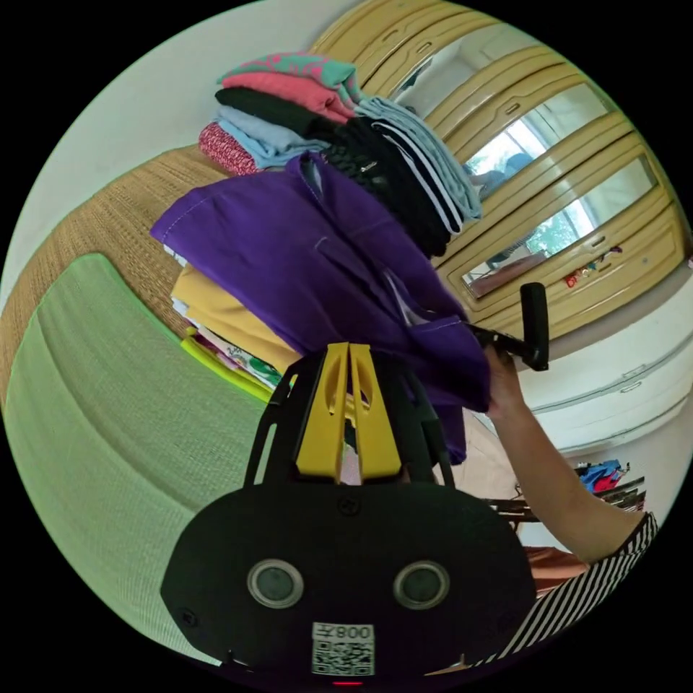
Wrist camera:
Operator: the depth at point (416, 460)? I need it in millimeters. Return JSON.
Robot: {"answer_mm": 64}
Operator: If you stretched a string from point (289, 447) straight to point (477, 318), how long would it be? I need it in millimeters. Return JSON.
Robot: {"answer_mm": 1263}
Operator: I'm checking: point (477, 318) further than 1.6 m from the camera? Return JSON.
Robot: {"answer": false}
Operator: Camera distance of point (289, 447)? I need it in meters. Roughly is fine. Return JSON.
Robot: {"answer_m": 0.07}
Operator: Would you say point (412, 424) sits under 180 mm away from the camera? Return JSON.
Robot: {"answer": true}
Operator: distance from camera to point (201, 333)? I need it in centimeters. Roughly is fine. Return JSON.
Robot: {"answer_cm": 27}
